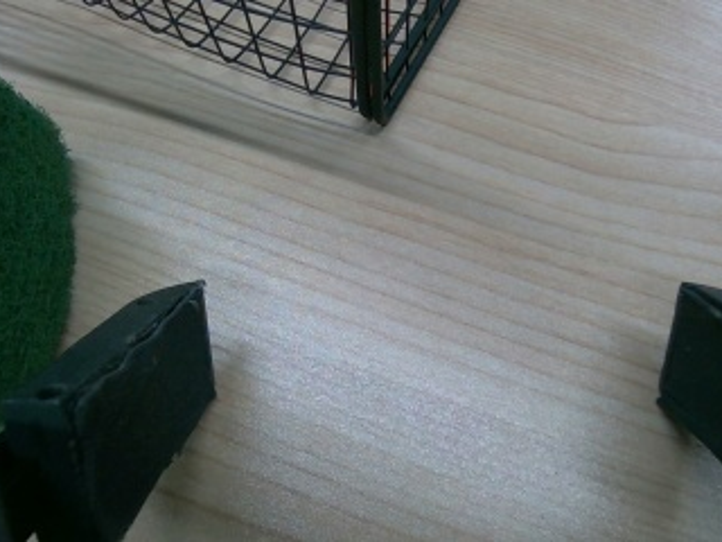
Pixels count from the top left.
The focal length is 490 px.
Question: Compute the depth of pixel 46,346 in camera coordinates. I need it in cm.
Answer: 10.2 centimeters

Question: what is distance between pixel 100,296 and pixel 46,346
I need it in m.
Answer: 0.015 meters

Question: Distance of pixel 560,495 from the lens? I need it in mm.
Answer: 87 millimeters

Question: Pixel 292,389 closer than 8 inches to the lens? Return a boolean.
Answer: true

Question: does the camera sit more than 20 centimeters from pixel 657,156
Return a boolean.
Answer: false

